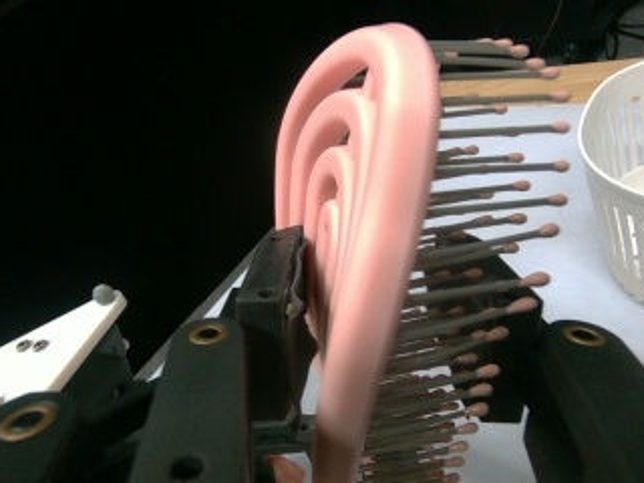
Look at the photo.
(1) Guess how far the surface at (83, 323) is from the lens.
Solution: 6 inches
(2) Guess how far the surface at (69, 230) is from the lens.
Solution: 39 inches
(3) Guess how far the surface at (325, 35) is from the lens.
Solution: 55 inches
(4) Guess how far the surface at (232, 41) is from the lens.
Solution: 47 inches
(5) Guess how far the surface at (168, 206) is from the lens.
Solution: 46 inches
